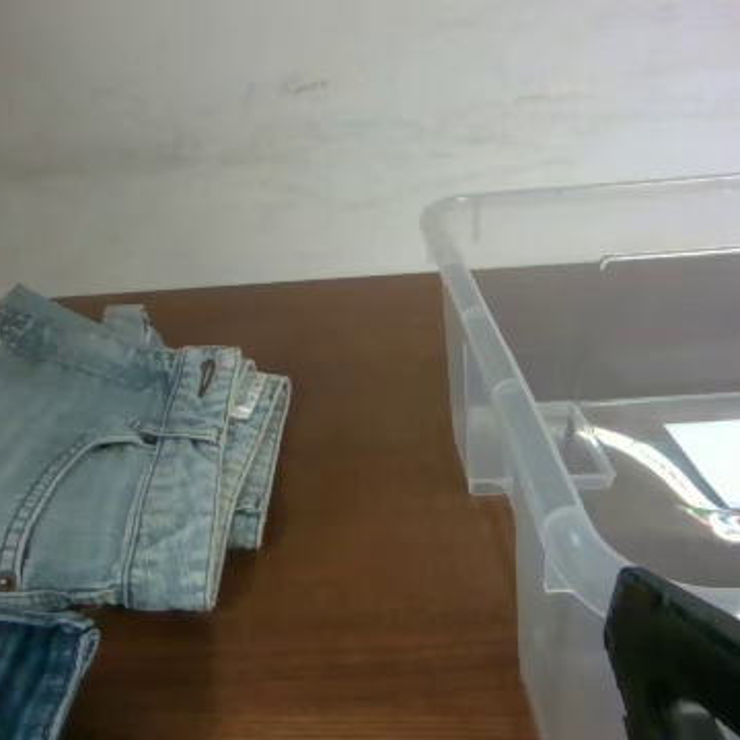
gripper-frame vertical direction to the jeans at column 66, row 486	down
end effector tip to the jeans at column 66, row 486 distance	10.4 in
